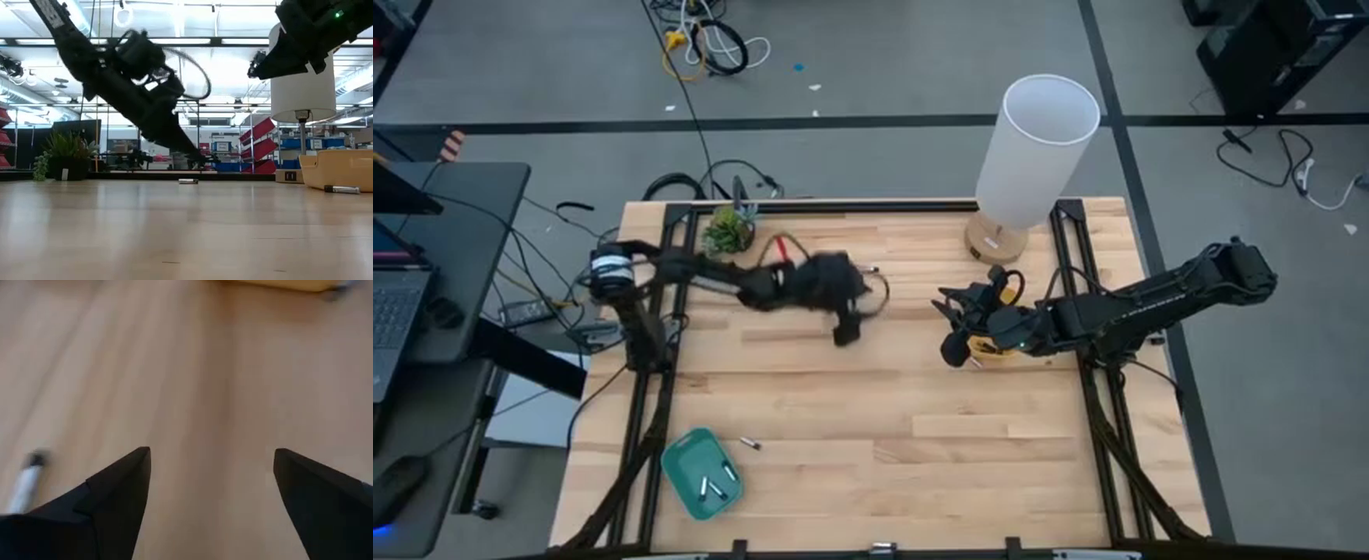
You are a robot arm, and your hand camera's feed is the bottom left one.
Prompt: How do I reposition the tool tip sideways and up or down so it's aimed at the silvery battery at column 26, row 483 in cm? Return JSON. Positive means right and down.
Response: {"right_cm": -10.8, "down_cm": 4.2}

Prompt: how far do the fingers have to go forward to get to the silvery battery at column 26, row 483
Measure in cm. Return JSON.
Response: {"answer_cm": 4.3}

